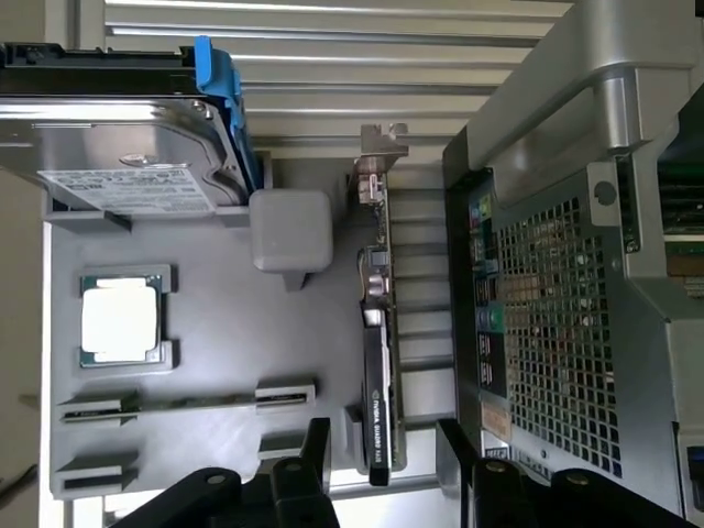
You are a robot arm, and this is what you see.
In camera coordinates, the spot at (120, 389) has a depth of 26 centimeters.
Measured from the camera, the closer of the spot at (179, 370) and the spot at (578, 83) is the spot at (578, 83).
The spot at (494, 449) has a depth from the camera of 27 centimeters.
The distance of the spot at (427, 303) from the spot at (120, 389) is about 20 centimeters.
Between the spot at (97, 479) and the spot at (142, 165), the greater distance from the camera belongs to the spot at (97, 479).
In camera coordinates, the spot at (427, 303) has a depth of 30 centimeters.
